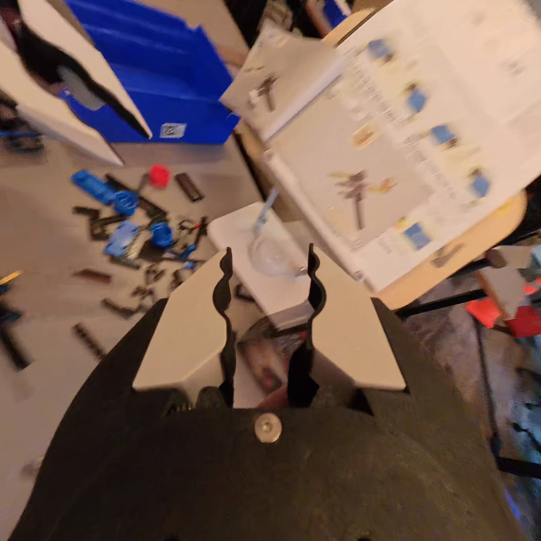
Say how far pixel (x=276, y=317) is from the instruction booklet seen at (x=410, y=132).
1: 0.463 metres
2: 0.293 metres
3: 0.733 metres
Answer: 2
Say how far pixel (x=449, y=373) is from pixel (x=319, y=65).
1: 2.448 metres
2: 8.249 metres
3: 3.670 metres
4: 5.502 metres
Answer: 1
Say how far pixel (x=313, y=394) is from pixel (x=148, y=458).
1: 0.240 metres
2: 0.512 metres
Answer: 1
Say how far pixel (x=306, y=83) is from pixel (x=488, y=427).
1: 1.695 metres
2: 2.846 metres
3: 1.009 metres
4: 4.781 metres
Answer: 2
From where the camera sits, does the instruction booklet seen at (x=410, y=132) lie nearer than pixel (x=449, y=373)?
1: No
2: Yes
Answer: 2
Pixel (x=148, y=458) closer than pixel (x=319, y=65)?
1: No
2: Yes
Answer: 2
